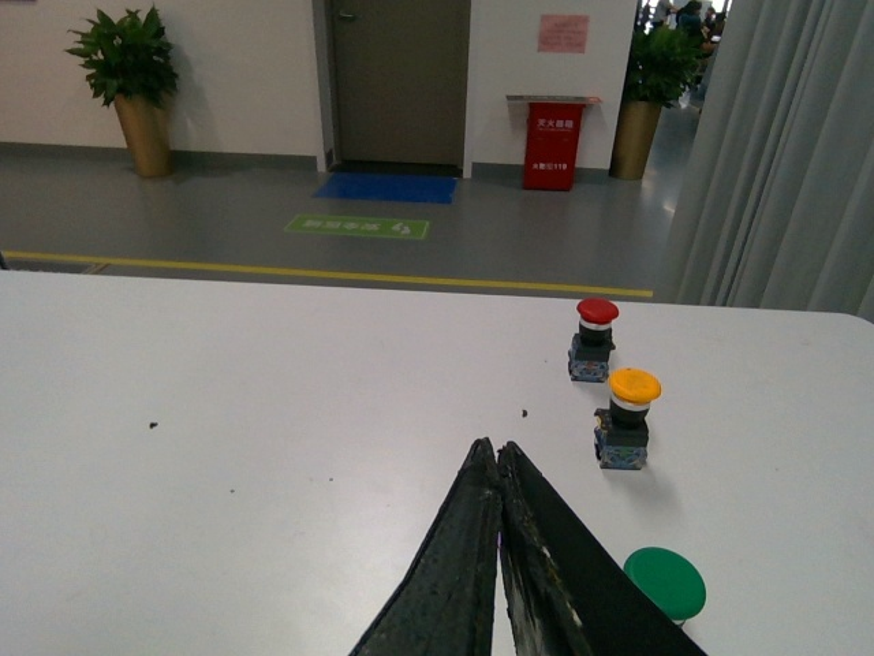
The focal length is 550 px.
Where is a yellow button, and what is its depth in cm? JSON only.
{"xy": [635, 386], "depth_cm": 38.7}
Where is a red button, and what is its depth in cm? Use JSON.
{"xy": [596, 310], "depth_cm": 48.8}
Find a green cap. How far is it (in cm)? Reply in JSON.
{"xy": [665, 577], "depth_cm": 25.3}
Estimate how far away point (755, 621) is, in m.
0.321
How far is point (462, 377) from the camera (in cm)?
52.0
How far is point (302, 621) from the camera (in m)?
0.314
